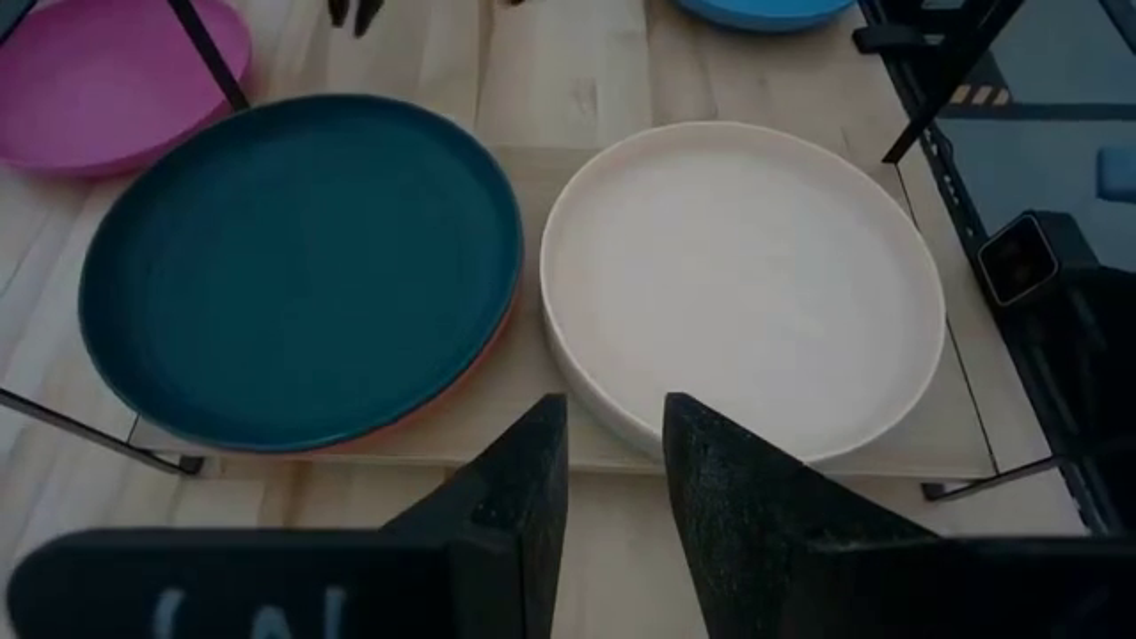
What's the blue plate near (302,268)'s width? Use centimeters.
19.4 cm.
